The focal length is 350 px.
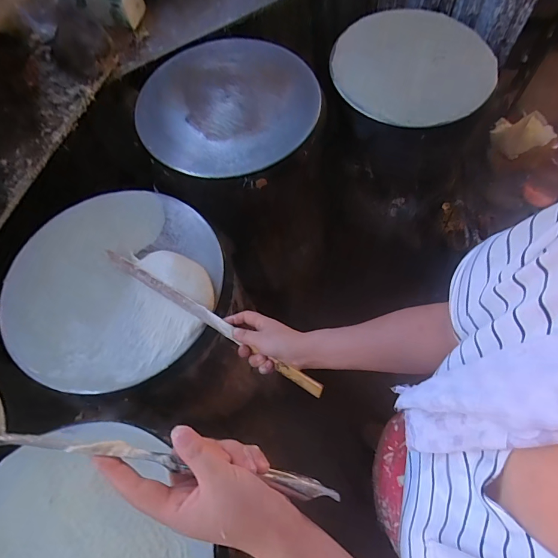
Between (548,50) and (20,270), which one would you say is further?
(548,50)

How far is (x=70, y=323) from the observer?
24.08 inches

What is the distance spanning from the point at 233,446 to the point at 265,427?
112.1cm

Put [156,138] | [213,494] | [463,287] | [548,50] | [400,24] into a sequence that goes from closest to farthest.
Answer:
[213,494], [463,287], [156,138], [400,24], [548,50]

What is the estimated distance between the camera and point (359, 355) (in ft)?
1.425

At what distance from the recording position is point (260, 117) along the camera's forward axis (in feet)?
2.493

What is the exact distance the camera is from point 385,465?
63.6 cm

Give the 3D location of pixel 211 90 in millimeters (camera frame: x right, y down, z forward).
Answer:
(-128, -370, 796)

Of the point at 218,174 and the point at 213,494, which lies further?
the point at 218,174

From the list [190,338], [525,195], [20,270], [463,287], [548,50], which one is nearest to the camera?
[463,287]

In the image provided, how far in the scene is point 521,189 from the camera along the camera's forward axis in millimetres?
1134

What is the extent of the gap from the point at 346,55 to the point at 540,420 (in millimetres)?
866

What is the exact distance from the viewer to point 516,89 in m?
1.778

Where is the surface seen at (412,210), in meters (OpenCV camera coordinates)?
(0.384, -0.190, 1.002)

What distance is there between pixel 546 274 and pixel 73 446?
346mm

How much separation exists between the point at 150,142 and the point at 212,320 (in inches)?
15.93

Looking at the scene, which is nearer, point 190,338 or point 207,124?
point 190,338

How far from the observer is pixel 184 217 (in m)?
0.680

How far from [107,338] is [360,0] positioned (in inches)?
41.79

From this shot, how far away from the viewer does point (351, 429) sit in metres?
1.327

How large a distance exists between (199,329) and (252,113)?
1.489 ft

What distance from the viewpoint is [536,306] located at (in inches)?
8.50

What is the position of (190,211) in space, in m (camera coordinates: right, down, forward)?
(-0.153, -0.115, 0.690)
